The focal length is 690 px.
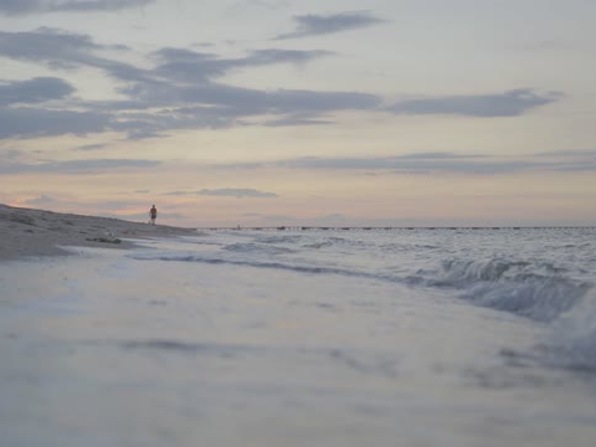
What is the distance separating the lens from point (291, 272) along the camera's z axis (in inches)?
395

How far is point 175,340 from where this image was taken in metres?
4.16

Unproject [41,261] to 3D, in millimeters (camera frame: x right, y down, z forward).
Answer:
(-3424, 506, 9144)

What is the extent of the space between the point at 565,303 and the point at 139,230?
86.3 ft

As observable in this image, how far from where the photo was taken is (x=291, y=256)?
14.4m

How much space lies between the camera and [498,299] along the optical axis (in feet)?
23.4

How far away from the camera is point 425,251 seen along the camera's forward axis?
17.8 metres

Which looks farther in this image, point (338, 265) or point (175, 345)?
point (338, 265)

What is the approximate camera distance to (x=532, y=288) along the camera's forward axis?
723 cm

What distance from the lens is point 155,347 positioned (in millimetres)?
3933

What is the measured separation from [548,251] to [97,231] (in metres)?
13.6

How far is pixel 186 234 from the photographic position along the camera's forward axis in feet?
124

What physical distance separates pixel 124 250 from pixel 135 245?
2697mm

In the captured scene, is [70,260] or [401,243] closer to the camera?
[70,260]

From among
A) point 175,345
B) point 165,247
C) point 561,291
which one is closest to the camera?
point 175,345

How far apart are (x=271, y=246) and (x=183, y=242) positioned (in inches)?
164

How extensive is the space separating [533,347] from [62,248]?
30.5 ft

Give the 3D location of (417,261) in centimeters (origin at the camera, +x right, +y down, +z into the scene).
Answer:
(232, 73, 1351)

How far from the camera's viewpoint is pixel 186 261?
38.9 ft

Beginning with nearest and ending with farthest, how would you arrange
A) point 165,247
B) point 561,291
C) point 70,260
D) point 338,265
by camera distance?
point 561,291 < point 70,260 < point 338,265 < point 165,247

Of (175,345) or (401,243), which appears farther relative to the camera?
(401,243)

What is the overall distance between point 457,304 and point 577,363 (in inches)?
112

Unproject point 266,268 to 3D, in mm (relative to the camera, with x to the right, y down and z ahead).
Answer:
(-492, 703, 10724)
